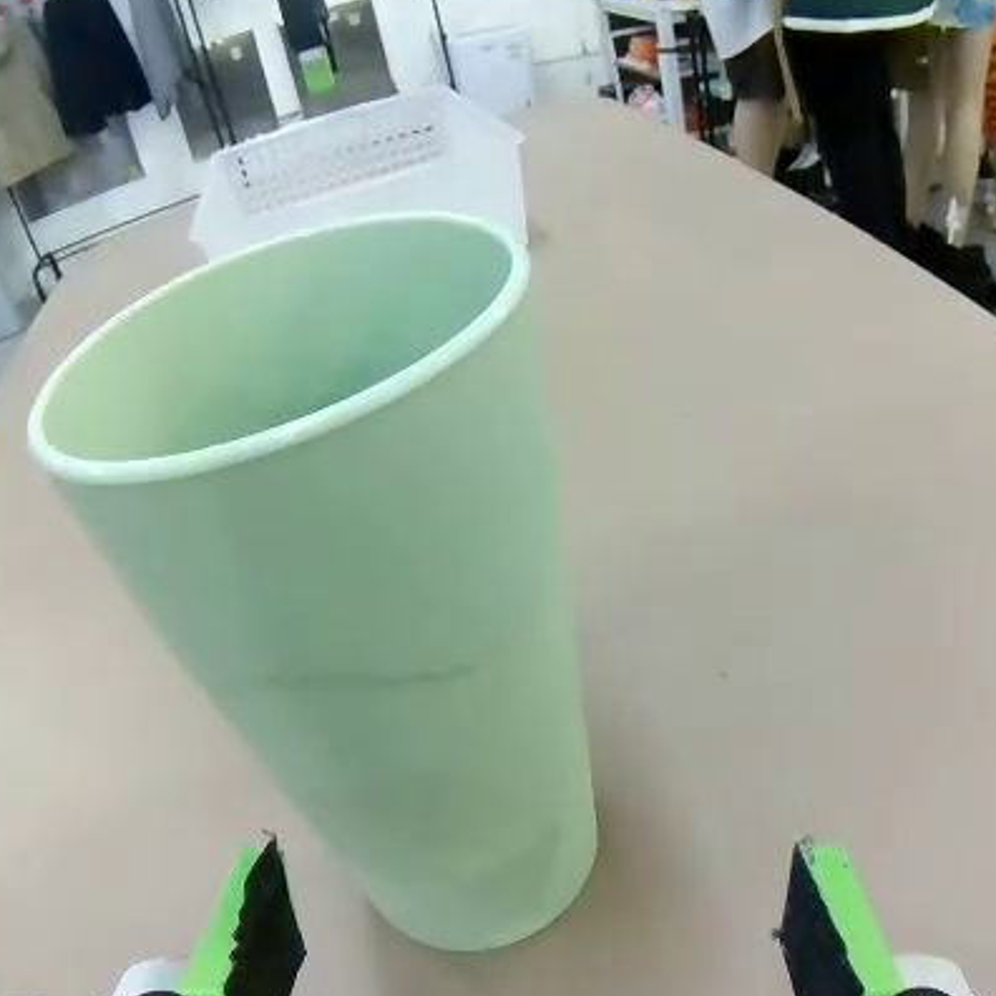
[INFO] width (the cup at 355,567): 70 millimetres
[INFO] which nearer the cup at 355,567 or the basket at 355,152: the cup
